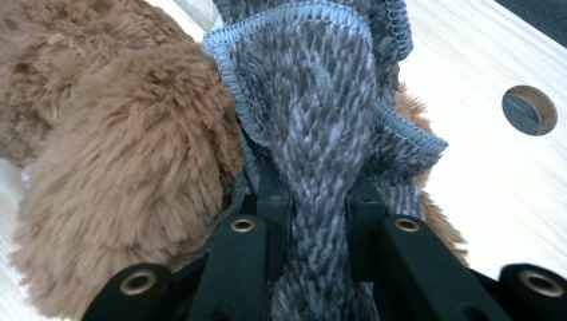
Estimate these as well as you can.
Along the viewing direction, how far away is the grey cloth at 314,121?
Its depth is about 76mm.
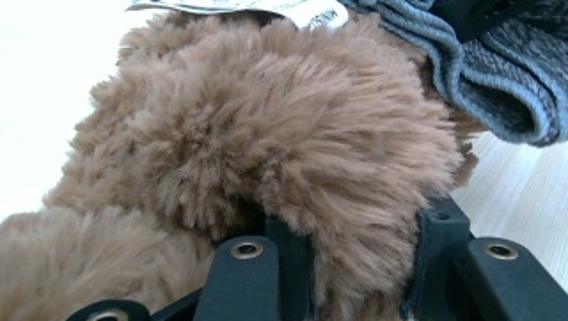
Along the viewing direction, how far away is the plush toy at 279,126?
Its depth is about 85mm.
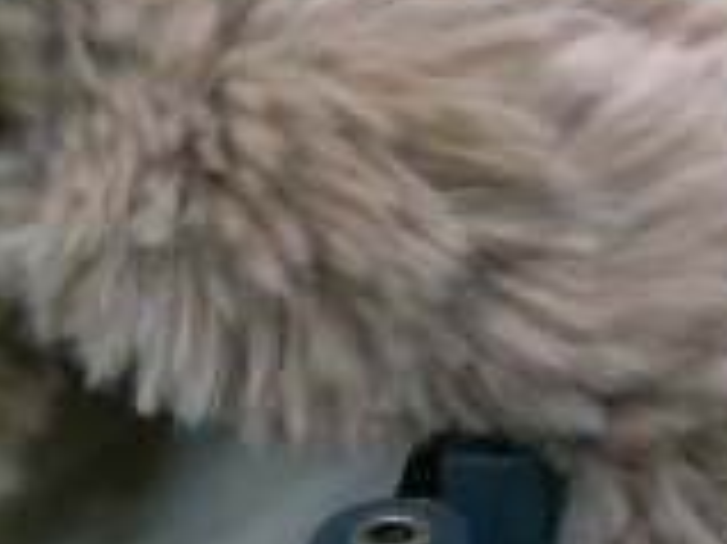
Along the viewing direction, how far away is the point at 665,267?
Its depth is about 76mm.
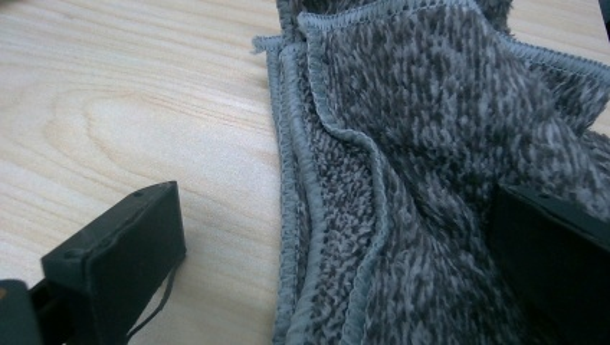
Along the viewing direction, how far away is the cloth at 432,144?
Its depth is about 87mm.
